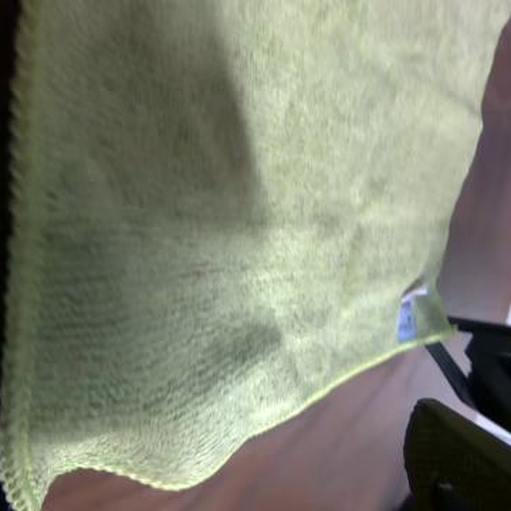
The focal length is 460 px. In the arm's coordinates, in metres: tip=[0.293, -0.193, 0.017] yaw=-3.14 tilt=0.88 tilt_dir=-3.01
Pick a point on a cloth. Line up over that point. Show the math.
Cloth: pixel (246, 132)
Where the gripper would land: (168, 394)
Gap right in the picture: about 0.041 m
Gap up in the picture: about 0.053 m
Picture right, in the arm's axes = (cos(yaw), sin(yaw)) = (cos(-3.14), sin(-3.14)) = (-1.000, -0.002)
Picture up, in the arm's axes = (-sin(yaw), cos(yaw)) = (0.002, -1.000)
Move = gap right * picture right + gap up * picture up = 0.041 * (-1.000, -0.002) + 0.053 * (0.002, -1.000) = (-0.041, -0.053) m
Goal = tip + move = (0.293, -0.193) + (-0.041, -0.053) = (0.252, -0.246) m
Length of the move = sqrt((-0.041)^2 + (-0.053)^2) = 0.067 m
Lined up before moving (within 0.02 m)? 0.067 >= 0.02, so no
